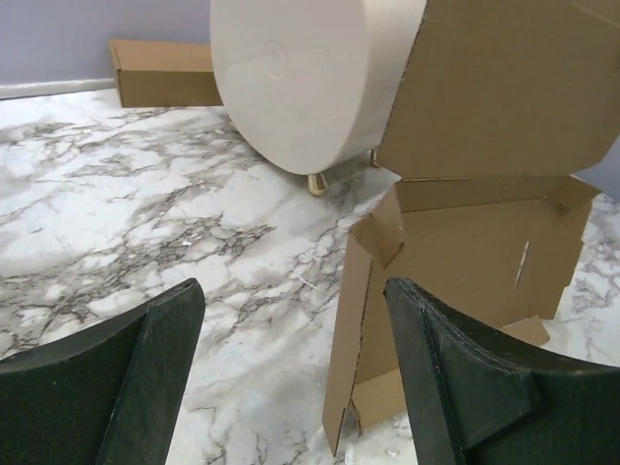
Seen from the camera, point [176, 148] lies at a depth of 468 mm.
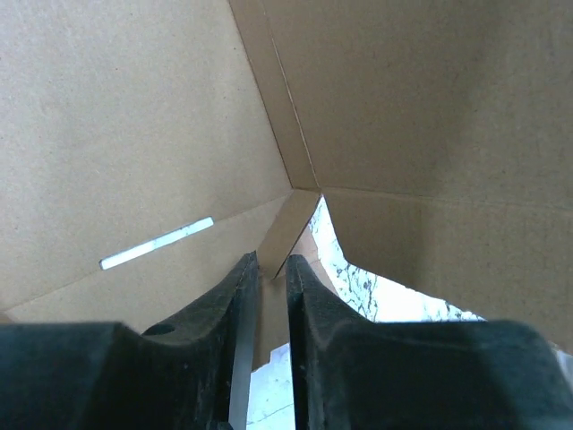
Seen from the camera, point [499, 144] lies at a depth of 69 mm.
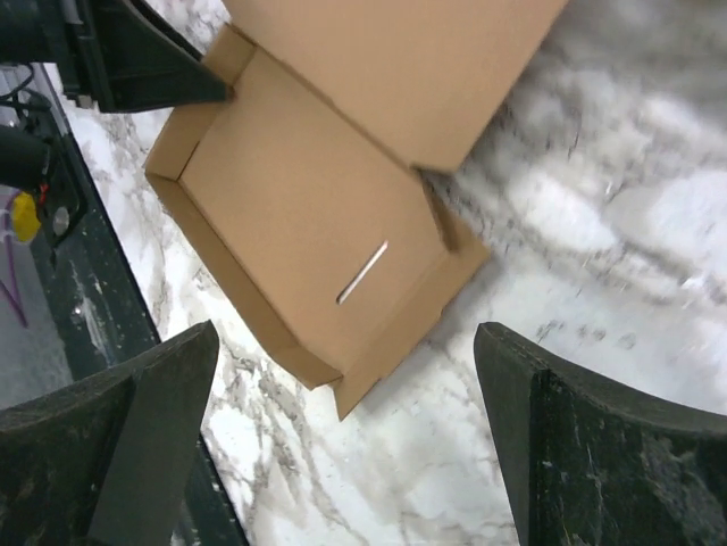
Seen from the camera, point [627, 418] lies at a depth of 69 mm.
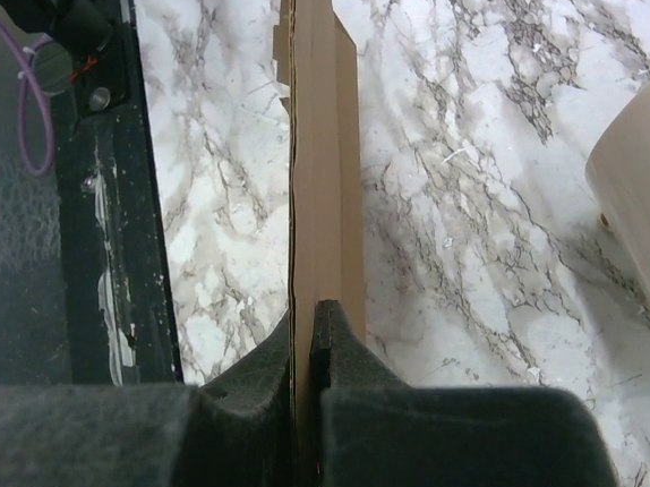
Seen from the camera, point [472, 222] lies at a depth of 379 mm.
